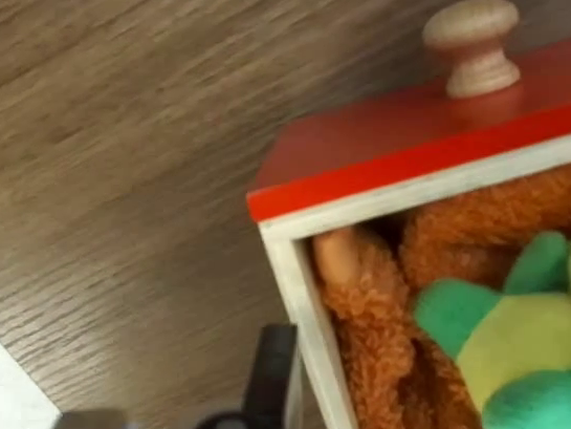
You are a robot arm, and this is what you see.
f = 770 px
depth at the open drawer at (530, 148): 0.146 m
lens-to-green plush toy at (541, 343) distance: 0.151 m
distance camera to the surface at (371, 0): 0.233 m
